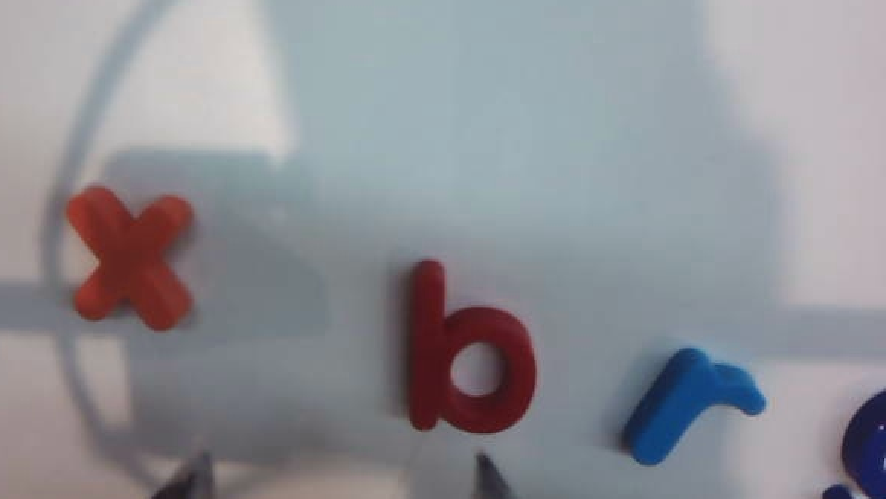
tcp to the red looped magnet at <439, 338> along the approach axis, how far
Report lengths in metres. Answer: 0.032
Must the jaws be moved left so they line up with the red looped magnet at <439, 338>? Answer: No
